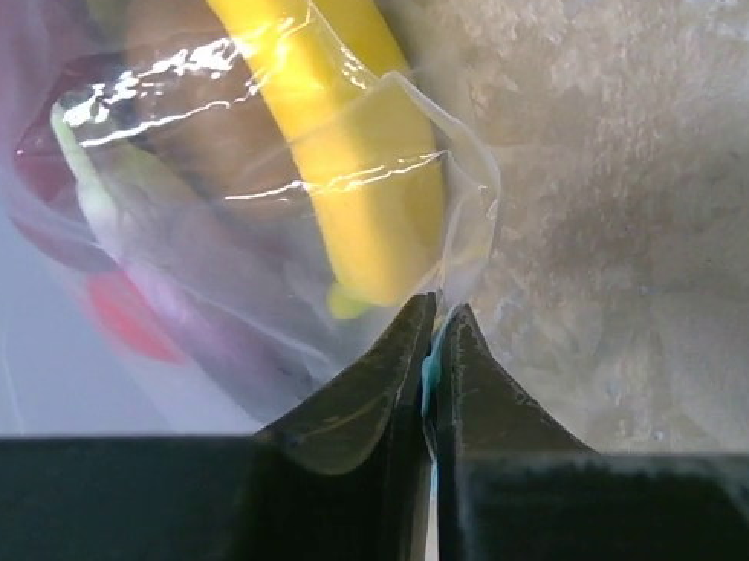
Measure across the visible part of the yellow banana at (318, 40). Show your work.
Actual span ~ 3.6 cm
Endpoints: (252, 71), (380, 12)
Apparent span = sqrt((380 - 252)**2 + (71 - 12)**2) = 141 px
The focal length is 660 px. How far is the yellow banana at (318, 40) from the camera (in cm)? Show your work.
Distance from the camera = focal length * actual span / apparent span = 660 * 3.6 / 141 = 16.9 cm
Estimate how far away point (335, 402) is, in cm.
8.5
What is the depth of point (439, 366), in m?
0.101
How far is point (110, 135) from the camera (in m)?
0.178
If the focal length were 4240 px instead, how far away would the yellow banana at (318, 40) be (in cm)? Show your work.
Distance from the camera = focal length * actual span / apparent span = 4240 * 3.6 / 141 = 108.3 cm
